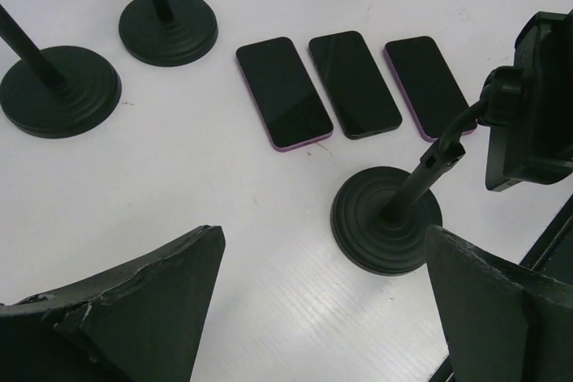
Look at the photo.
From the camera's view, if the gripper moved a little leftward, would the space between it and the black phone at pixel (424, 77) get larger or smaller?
larger
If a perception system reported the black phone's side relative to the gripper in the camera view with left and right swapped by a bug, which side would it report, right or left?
left
